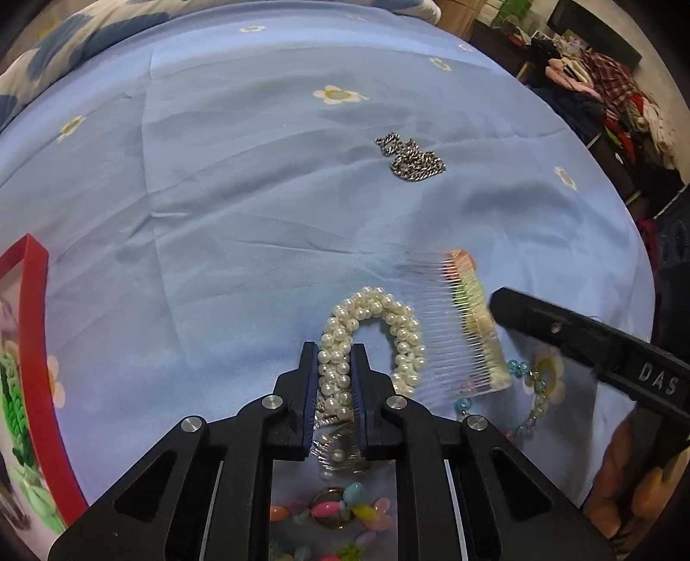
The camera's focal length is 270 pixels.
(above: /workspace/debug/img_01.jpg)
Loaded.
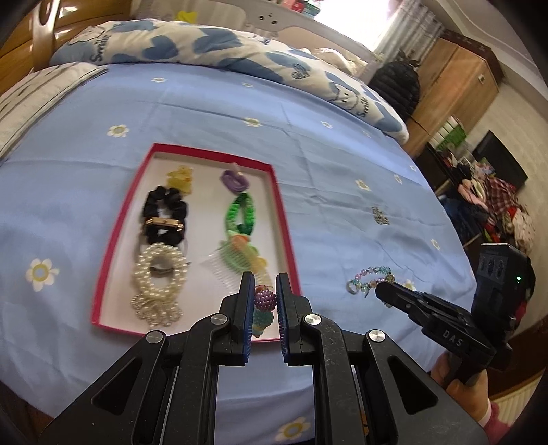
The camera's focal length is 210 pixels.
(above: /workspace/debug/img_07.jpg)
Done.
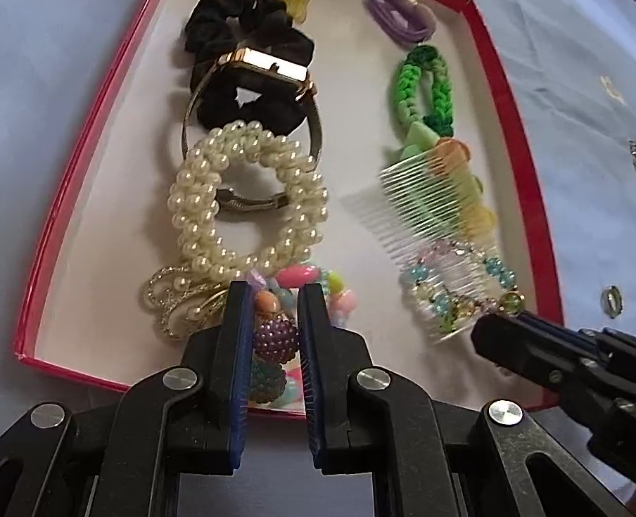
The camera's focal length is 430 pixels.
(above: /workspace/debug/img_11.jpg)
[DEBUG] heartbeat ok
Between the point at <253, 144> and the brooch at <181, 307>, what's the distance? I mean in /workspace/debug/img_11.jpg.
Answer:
The distance is about 6.2 cm.
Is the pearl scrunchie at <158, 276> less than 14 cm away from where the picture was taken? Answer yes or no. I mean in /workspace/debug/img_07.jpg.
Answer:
no
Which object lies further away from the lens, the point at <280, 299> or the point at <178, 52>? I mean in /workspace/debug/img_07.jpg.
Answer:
That would be the point at <178, 52>.
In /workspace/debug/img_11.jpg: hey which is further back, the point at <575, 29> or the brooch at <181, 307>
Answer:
Farther: the point at <575, 29>
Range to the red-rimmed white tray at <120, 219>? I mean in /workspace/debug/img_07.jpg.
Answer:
Around 20.0 cm.
